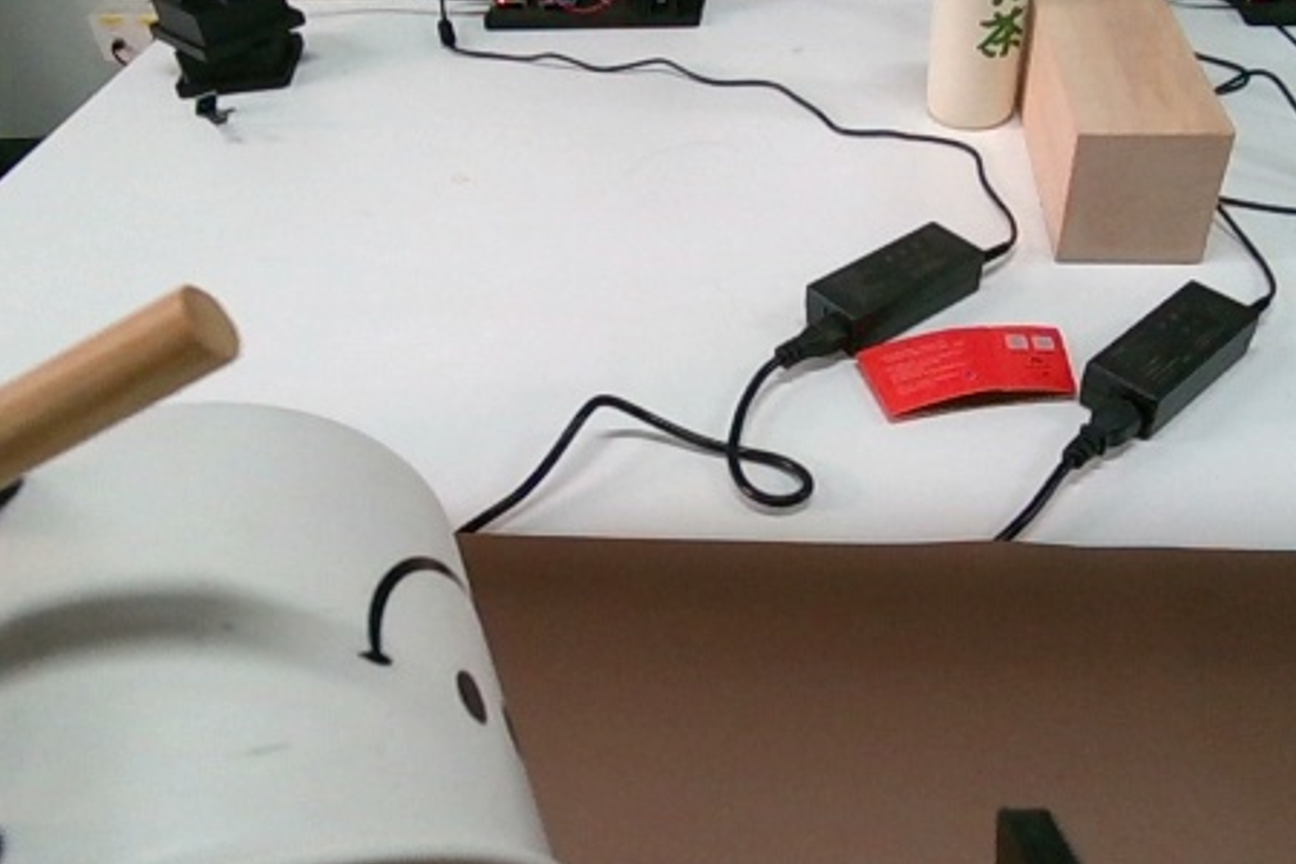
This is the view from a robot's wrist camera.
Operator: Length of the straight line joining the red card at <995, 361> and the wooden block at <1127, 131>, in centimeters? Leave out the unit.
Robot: 16.6
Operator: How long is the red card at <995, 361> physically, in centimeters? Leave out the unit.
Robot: 11.7
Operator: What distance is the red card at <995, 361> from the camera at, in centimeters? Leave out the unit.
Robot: 63.1
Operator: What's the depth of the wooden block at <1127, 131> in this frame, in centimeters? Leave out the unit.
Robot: 66.1
